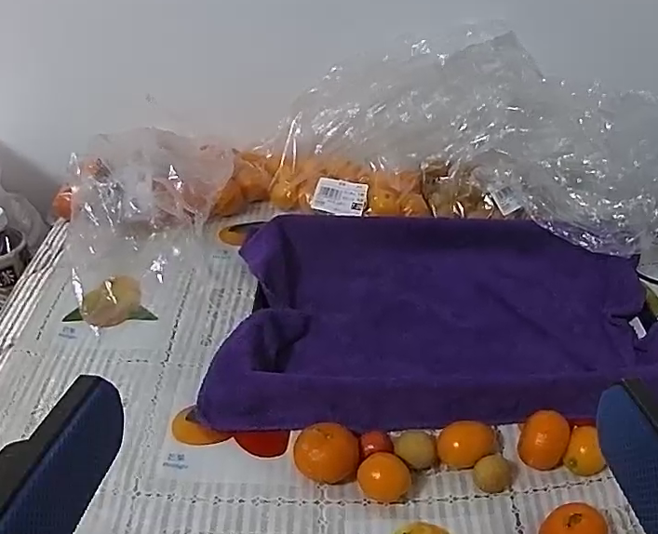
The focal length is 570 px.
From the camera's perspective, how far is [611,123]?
44.9cm

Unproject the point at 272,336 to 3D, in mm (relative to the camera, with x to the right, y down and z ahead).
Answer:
(-43, 53, 429)

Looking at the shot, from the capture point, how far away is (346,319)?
476 mm

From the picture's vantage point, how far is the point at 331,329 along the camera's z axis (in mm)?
465

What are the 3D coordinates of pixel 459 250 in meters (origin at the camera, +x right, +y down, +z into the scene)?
(0.125, -0.015, 0.541)

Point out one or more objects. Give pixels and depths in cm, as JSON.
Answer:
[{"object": "purple towel-lined tray", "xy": [446, 316], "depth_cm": 47.6}]

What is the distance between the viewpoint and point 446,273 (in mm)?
526

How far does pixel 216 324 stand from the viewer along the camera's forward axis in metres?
0.478

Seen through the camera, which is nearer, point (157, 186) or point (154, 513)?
point (154, 513)

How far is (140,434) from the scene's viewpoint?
1.249ft

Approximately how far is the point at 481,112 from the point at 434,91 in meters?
0.058

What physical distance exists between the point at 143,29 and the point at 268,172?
9.09 inches

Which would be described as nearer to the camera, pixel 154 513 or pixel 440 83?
pixel 154 513

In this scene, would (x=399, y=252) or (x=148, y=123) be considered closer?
(x=399, y=252)

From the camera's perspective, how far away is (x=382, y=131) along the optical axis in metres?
0.615

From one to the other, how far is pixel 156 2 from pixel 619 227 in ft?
1.844

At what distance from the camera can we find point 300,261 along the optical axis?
0.530 metres

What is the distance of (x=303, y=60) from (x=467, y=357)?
0.391 meters
